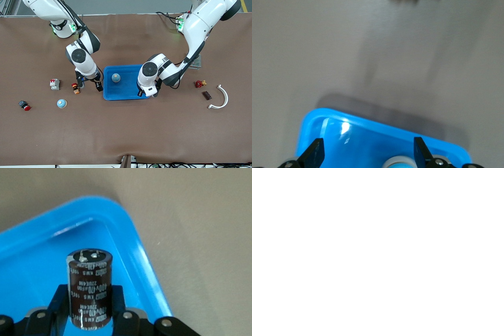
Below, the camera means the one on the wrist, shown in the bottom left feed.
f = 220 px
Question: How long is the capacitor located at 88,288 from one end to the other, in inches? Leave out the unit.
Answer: 2.1

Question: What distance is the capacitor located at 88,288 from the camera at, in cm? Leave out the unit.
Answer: 14.0

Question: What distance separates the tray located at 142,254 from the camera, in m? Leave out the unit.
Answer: 0.193

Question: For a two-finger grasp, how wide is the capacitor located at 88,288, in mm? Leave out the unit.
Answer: 28

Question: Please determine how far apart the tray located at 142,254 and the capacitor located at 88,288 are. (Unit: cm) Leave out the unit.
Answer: 6.9

